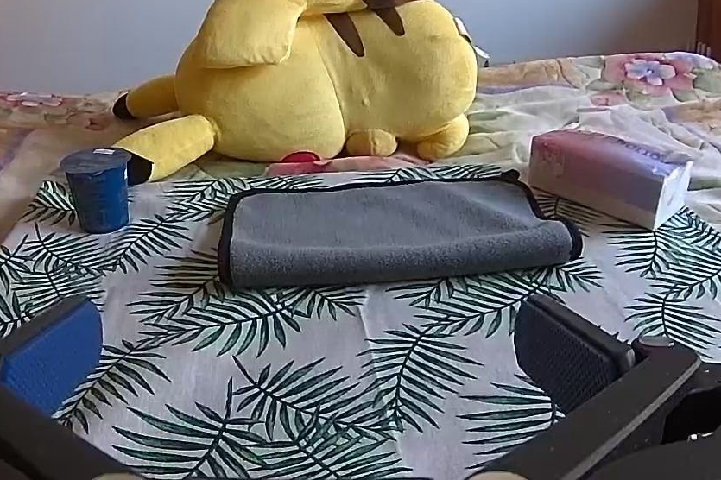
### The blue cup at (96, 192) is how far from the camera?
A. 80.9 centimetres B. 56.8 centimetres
B

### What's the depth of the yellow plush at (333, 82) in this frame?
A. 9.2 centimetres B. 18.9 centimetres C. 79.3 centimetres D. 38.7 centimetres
C

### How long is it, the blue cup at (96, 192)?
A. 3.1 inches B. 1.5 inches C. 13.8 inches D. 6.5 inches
A

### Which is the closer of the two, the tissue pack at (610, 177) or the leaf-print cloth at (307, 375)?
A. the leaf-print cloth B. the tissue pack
A

